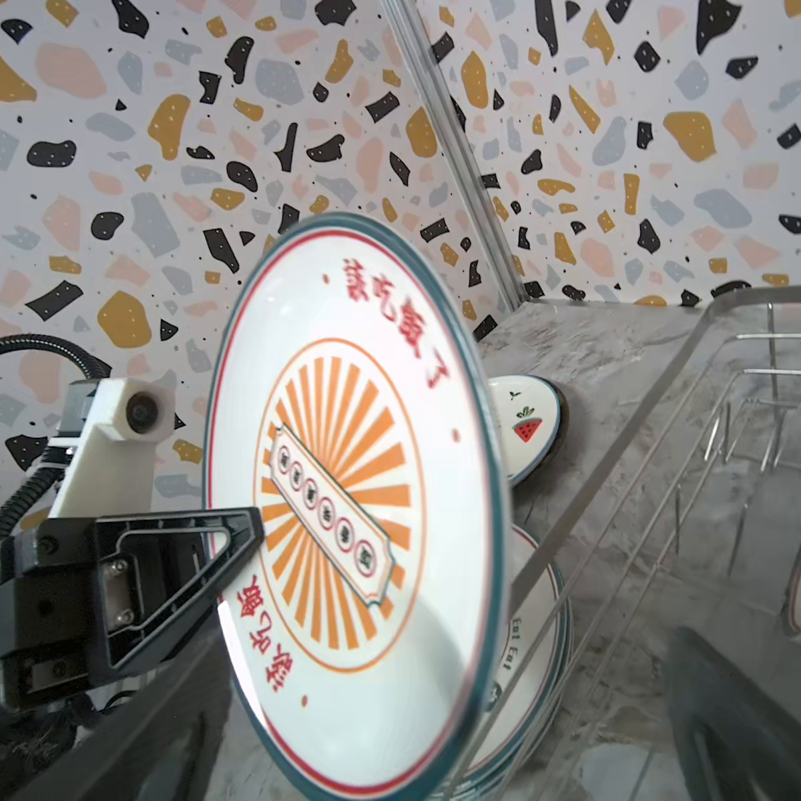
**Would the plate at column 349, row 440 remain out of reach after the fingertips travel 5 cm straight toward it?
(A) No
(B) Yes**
B

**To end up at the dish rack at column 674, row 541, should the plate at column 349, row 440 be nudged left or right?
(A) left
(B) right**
B

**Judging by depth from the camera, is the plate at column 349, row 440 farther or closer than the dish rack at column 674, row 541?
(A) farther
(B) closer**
B

